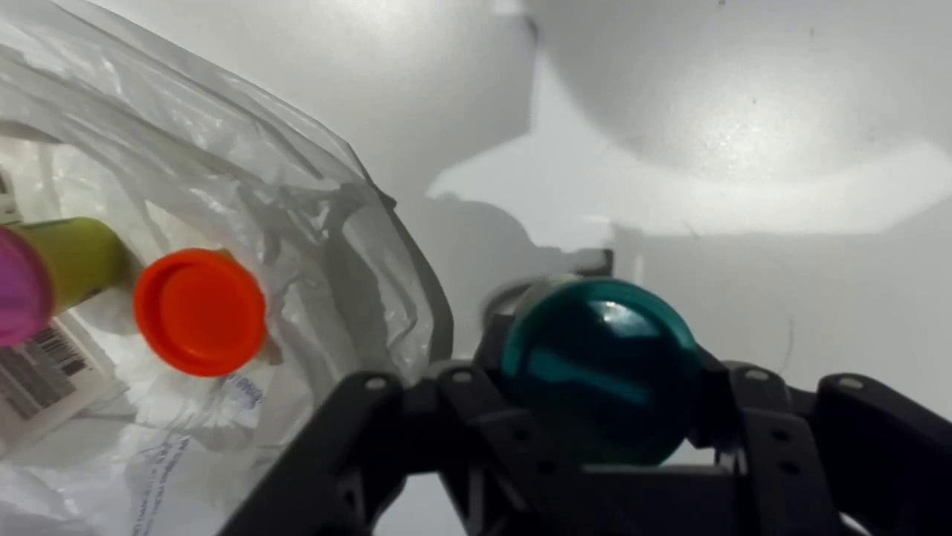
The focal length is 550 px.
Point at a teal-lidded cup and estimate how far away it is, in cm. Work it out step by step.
Position in the image: (599, 367)
Edge pixels: (501, 363), (700, 378)
Size in pixels = sqrt((700 - 501)^2 + (378 - 363)^2) = 200 px
Physical size ≈ 5.2 cm
Depth = focal length * physical size / size in pixels = 550 * 5.2 / 200 = 14.3 cm
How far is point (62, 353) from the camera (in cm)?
26.4
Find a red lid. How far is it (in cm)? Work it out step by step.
Position in the image: (199, 300)
Edge pixels: (200, 249), (200, 376)
Size in pixels = 376 - 249 = 127 px
Physical size ≈ 5.0 cm
Depth = focal length * physical size / size in pixels = 550 * 5.0 / 127 = 21.7 cm
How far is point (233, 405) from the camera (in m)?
0.273
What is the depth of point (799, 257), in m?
0.232
